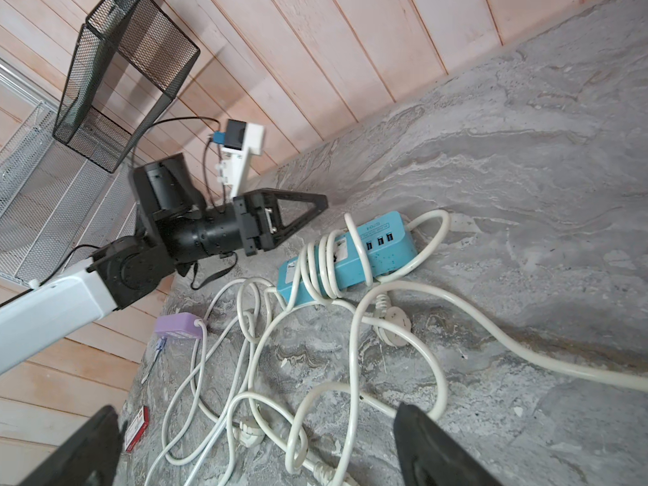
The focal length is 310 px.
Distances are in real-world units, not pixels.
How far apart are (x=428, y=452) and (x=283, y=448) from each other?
29.6 centimetres

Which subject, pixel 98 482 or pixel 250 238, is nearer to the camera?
pixel 98 482

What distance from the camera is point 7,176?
490 millimetres

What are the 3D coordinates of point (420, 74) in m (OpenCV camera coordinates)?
(0.137, -0.237, 0.507)

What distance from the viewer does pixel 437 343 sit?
1.002ft

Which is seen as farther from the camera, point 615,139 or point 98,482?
point 615,139

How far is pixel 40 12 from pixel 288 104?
49.7 centimetres

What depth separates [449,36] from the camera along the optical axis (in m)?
0.461

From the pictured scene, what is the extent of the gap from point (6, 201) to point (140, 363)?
43.5 centimetres

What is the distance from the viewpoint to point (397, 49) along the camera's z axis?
0.484 m

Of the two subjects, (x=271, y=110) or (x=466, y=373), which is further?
(x=271, y=110)

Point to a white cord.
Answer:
[324,263]

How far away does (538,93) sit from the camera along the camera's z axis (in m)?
0.369

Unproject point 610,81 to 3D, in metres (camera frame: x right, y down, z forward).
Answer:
(0.244, -0.131, 0.332)

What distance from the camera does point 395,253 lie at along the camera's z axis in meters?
0.341

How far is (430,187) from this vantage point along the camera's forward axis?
0.396 meters

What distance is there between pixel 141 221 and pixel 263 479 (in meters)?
0.309

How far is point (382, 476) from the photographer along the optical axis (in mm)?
277
